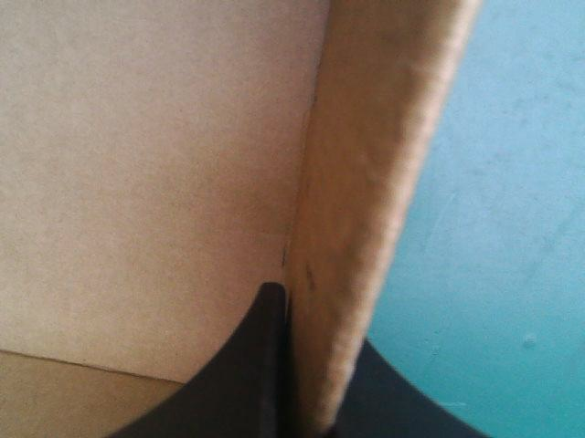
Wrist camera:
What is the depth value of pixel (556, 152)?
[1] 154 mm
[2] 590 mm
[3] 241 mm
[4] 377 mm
1
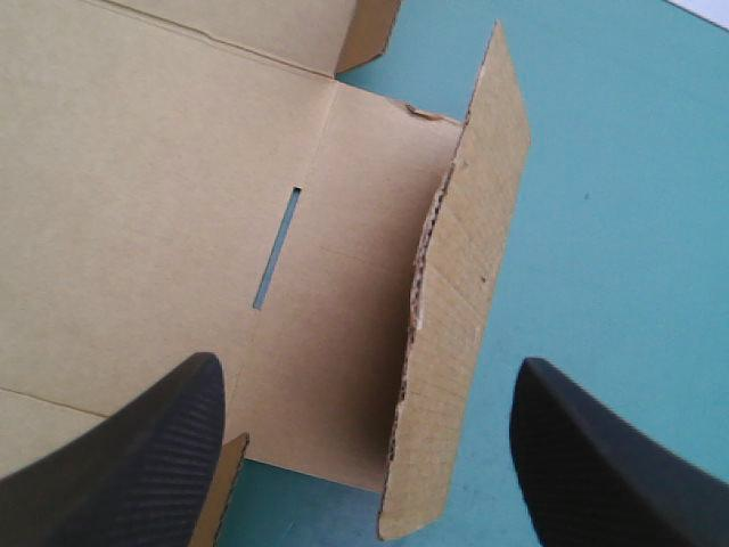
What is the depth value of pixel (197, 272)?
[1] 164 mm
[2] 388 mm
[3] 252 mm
3
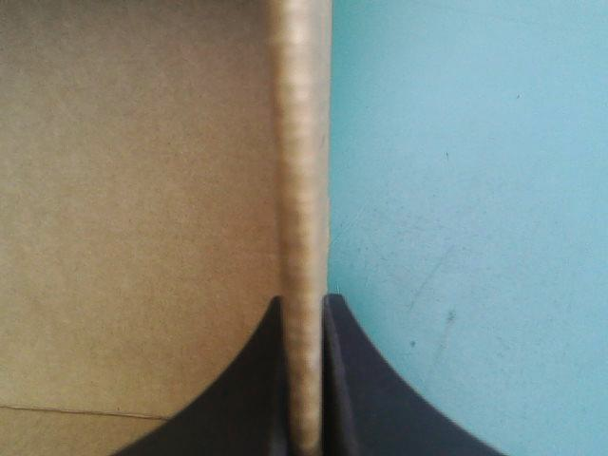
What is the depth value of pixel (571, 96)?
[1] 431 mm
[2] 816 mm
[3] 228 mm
1
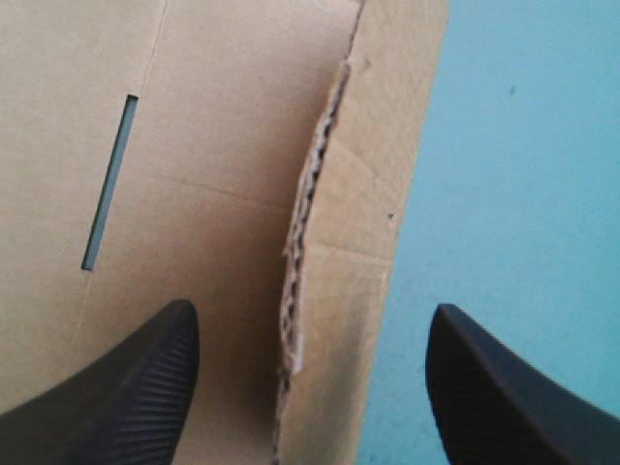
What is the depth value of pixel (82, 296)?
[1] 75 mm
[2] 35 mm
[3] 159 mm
3
